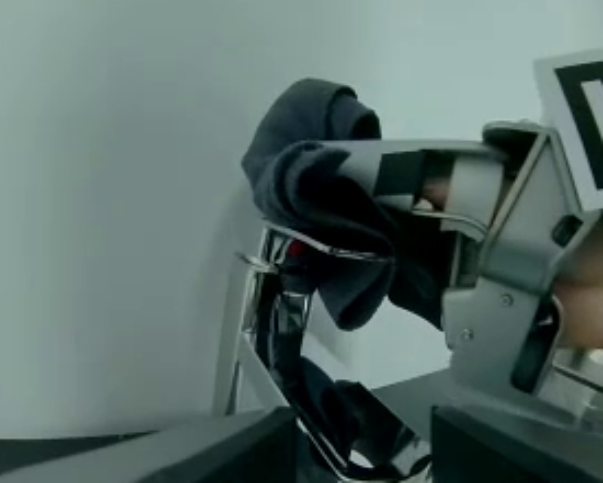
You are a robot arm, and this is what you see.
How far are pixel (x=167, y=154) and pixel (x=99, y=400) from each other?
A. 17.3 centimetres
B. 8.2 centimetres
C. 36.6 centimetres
A. 17.3 centimetres

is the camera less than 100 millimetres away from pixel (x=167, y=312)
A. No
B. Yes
A. No

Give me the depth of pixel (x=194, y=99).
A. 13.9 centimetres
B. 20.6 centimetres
B. 20.6 centimetres

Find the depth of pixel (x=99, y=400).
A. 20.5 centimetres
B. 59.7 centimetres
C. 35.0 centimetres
A. 20.5 centimetres

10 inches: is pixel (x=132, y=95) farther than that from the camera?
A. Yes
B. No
B. No

